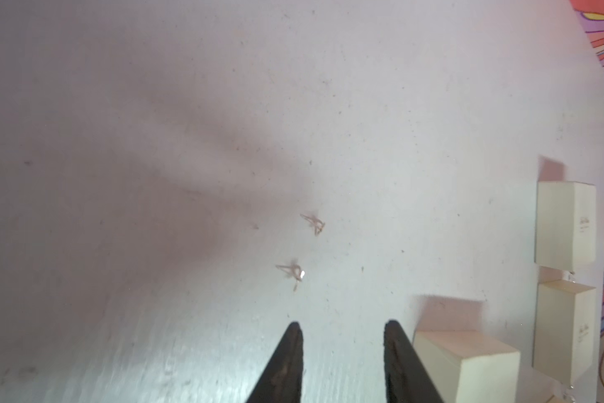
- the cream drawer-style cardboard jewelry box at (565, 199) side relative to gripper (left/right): Right
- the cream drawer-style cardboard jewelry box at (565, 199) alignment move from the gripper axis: Right by 247 mm; down by 65 mm
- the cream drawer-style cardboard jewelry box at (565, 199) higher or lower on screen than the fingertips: Higher
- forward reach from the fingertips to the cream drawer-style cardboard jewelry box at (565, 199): 200 mm
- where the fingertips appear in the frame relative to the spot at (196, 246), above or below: Below
